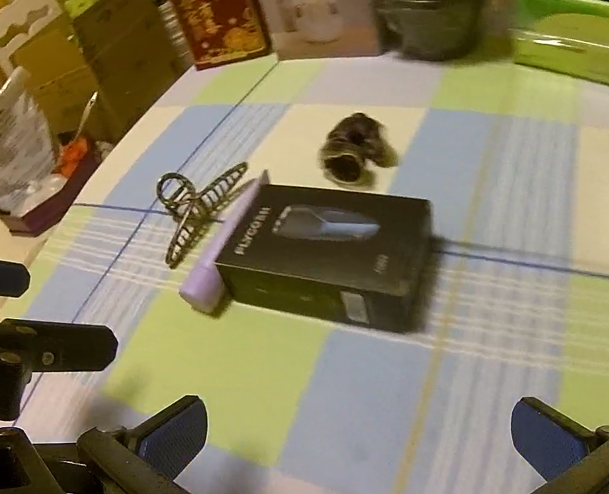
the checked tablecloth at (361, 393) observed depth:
256 millimetres
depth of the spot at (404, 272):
256 millimetres
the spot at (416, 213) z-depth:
284 millimetres
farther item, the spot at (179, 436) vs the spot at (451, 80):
The spot at (451, 80)
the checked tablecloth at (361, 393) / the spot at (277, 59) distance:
455 millimetres
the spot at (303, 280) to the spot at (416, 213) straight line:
81 millimetres
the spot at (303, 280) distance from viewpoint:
274 millimetres
